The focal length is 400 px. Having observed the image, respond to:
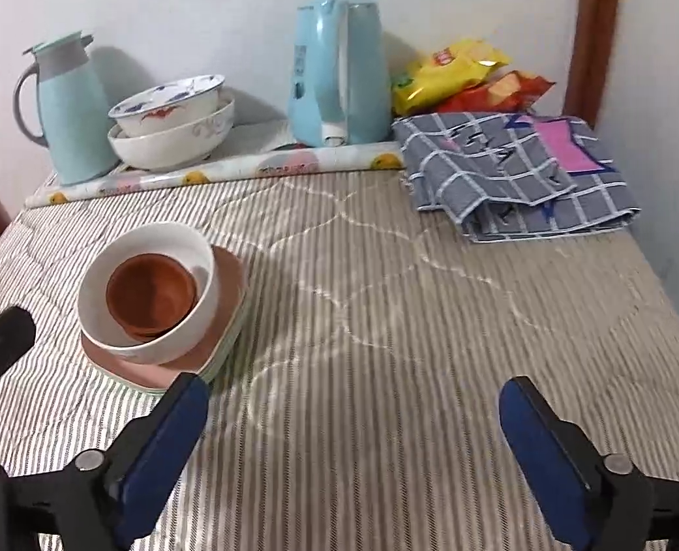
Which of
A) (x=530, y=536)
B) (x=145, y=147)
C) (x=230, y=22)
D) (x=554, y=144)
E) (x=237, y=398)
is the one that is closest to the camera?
(x=530, y=536)

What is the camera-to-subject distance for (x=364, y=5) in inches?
16.62

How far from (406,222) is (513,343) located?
0.587ft

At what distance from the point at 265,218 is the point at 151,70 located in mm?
387

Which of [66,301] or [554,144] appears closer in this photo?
[66,301]

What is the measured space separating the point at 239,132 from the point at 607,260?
1.852 ft

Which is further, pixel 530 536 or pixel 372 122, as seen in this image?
pixel 372 122

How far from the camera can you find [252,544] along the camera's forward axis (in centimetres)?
21.7

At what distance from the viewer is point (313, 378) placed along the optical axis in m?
0.304

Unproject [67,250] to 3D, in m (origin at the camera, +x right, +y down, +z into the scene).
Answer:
(-0.358, -0.032, 0.440)

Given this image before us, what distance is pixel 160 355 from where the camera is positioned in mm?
265

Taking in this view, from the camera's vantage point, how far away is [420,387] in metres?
0.292

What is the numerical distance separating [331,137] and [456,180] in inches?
7.66

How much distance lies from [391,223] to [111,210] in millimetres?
378

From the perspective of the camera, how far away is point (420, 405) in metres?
0.281

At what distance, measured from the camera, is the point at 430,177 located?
40.9cm

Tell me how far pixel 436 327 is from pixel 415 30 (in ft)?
1.609

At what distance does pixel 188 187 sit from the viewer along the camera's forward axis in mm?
506

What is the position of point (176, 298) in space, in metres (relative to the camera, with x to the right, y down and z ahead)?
(-0.127, 0.019, 0.295)

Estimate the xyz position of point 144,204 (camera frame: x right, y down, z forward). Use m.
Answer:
(-0.263, -0.094, 0.491)

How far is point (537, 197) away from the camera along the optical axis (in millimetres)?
404

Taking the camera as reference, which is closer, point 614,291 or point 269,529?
point 269,529

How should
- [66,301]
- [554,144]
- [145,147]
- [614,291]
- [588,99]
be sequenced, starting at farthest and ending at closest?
[588,99], [145,147], [554,144], [66,301], [614,291]
